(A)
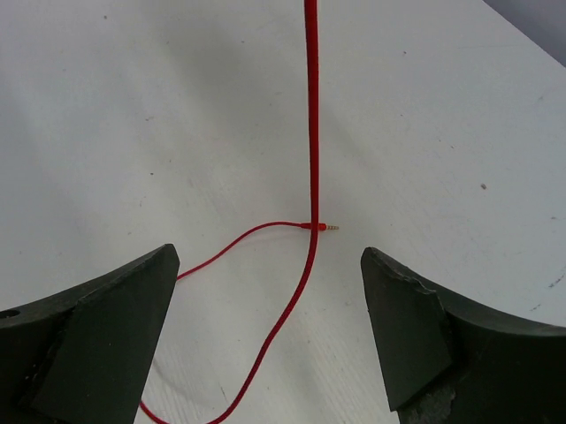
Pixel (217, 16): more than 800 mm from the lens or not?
No.

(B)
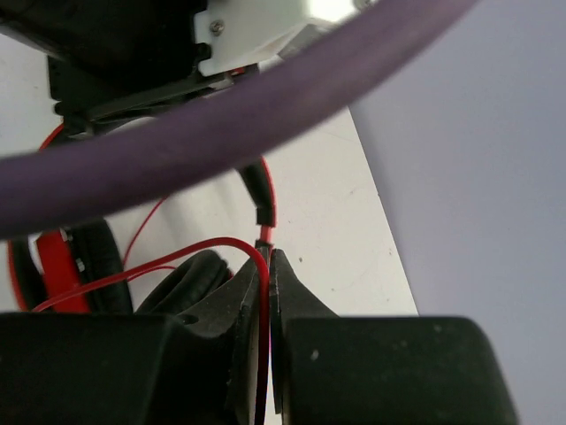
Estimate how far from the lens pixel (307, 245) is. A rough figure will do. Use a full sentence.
Measured from the camera, pixel (307, 245) is 500 mm away.

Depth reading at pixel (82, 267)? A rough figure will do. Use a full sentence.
Measured from the camera, pixel (82, 267) is 201 mm away.

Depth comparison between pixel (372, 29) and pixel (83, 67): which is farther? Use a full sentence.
Depth comparison of pixel (372, 29) and pixel (83, 67): the farther is pixel (83, 67).

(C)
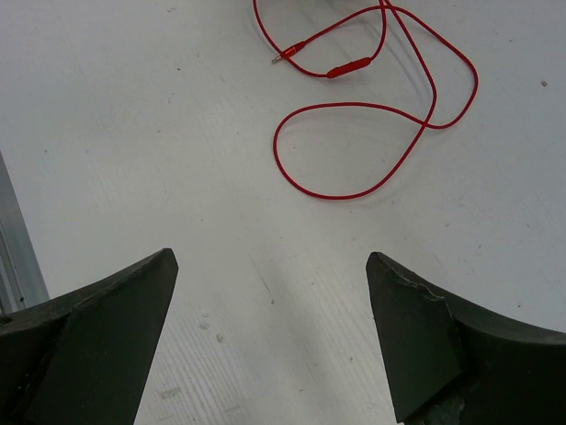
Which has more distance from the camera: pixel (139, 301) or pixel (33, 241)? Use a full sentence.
Depth comparison of pixel (33, 241) and pixel (139, 301): the farther is pixel (33, 241).

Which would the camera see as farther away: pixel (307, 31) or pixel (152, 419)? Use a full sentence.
As for pixel (307, 31) and pixel (152, 419), the farther away is pixel (307, 31).

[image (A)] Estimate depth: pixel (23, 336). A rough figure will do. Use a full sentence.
Measured from the camera, pixel (23, 336) is 62 mm away.

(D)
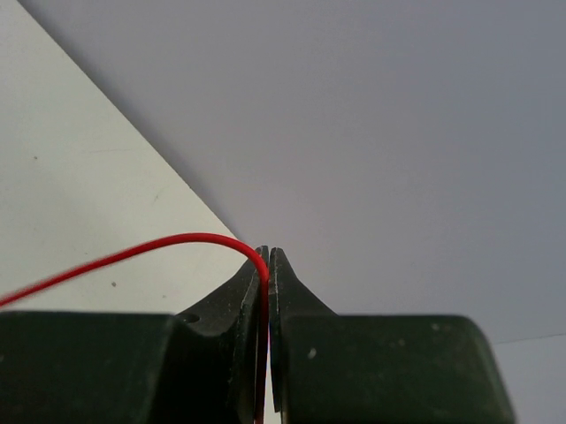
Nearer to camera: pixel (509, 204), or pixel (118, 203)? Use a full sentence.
Between pixel (509, 204) and pixel (118, 203), the lens is nearest to pixel (509, 204).

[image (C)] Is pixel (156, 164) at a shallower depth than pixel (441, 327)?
No.

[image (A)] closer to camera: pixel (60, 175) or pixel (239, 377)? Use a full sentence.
In the depth comparison of pixel (60, 175) and pixel (239, 377), the closer one is pixel (239, 377).

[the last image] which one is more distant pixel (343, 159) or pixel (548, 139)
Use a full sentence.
Measured from the camera, the farther of pixel (343, 159) and pixel (548, 139) is pixel (343, 159).

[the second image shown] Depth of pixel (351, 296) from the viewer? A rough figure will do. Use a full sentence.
From the look of it, pixel (351, 296) is 536 mm from the camera.

